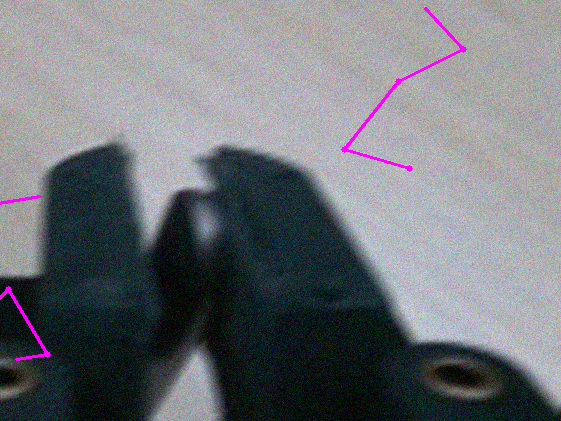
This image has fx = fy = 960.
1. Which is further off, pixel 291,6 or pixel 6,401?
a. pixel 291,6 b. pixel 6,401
a.
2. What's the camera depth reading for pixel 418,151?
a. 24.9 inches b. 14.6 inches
b.
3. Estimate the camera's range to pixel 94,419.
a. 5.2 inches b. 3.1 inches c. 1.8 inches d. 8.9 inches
b.
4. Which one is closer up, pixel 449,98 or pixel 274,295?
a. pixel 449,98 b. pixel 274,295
b.
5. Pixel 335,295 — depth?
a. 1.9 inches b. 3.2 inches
b.
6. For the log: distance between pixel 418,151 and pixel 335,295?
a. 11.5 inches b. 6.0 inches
a.
